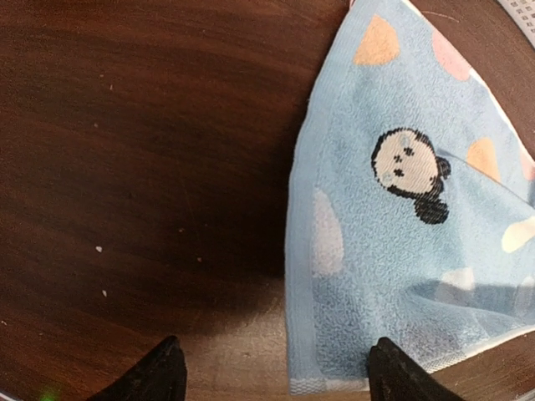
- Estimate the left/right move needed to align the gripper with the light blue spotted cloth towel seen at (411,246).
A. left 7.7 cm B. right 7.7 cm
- B
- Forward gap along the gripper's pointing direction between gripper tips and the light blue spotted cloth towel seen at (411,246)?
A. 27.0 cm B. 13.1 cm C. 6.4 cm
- C
